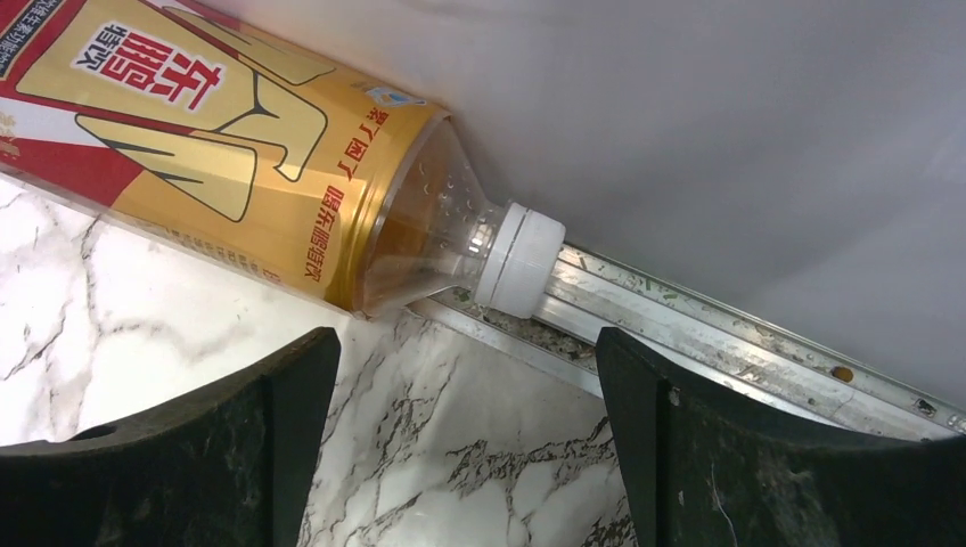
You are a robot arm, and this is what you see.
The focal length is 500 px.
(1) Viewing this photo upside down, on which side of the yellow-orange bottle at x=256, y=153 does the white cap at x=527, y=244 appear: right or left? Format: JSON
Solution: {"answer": "left"}
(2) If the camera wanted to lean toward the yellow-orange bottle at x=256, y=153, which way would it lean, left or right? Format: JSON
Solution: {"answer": "left"}
